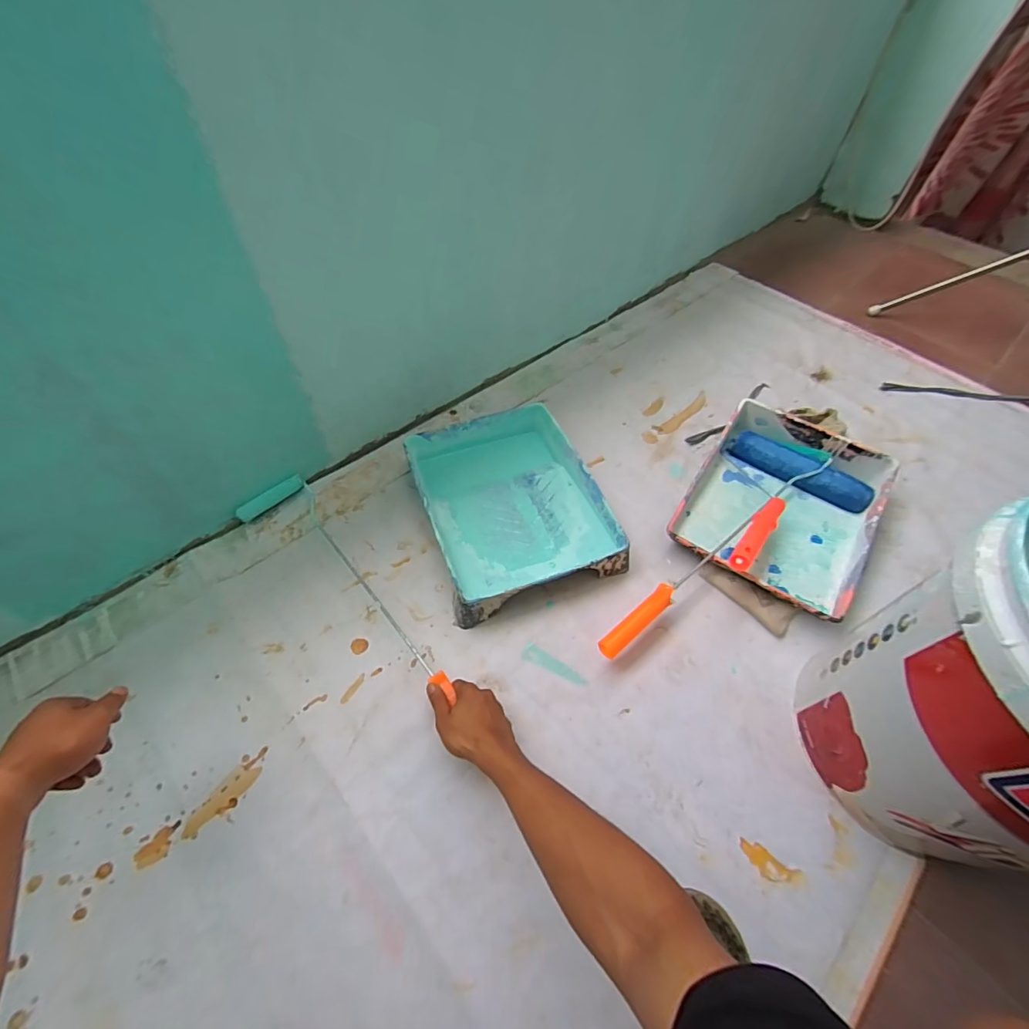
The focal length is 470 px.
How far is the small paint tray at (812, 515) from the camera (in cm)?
81.8
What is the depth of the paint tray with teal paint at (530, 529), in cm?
80.0
